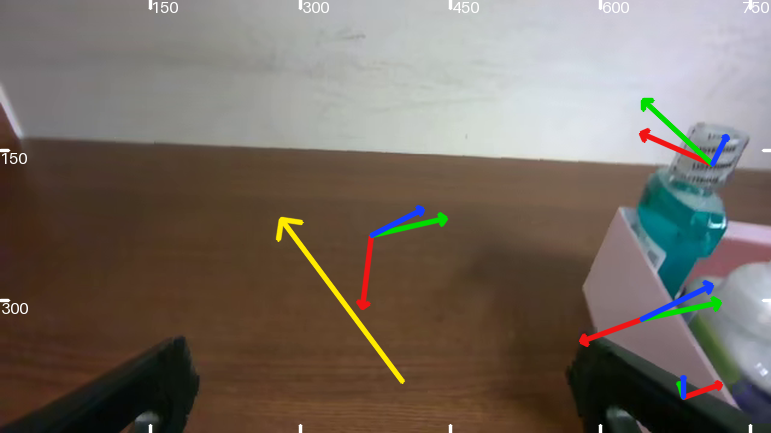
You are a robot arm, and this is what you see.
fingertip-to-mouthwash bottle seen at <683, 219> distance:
257 millimetres
